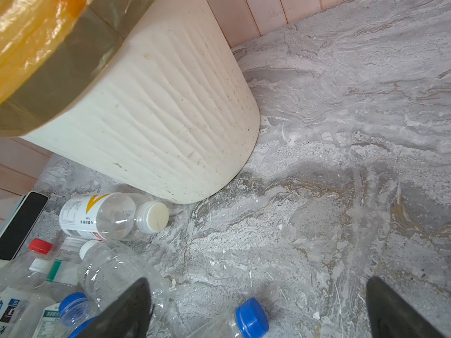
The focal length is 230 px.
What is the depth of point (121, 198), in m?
0.331
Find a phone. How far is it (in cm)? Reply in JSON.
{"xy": [3, 249], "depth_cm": 48.1}
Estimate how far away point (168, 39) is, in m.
0.192
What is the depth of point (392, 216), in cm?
22.1
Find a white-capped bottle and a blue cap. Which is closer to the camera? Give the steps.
White-capped bottle: at (113, 216), depth ≈ 32.0 cm
Blue cap: at (251, 316), depth ≈ 20.1 cm
Comparison: 20.1 < 32.0
Closer to the camera: blue cap
